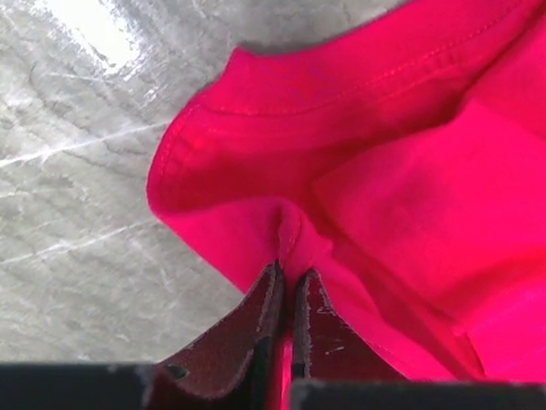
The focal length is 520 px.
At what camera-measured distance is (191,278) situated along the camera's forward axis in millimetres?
212

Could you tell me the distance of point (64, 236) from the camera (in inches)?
7.82

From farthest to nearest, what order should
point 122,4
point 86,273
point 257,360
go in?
1. point 86,273
2. point 122,4
3. point 257,360

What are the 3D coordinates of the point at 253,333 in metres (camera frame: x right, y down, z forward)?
(-0.003, 0.023, 0.094)

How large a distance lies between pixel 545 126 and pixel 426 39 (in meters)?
0.056

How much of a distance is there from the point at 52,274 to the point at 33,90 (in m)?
0.074

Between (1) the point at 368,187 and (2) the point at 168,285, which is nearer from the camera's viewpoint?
(1) the point at 368,187

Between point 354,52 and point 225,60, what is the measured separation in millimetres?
42

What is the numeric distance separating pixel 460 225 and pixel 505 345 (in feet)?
0.245

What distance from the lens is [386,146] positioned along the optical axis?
17.7cm

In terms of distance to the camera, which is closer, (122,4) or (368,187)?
(122,4)

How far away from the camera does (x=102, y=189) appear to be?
0.190 meters

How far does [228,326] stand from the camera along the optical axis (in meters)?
0.098

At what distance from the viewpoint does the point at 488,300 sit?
0.675 feet

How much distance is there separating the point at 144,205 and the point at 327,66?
83 mm

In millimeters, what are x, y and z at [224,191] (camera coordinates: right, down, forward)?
(-17, -5, 187)

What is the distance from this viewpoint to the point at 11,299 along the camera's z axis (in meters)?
0.212

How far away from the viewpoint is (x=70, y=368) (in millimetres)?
35

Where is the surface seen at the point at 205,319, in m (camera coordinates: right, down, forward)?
(-0.029, 0.049, 0.224)

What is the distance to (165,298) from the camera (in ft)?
0.711

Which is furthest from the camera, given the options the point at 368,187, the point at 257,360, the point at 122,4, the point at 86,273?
the point at 86,273

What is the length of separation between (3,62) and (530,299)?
21.1 cm

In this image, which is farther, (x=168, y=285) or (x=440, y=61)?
(x=168, y=285)
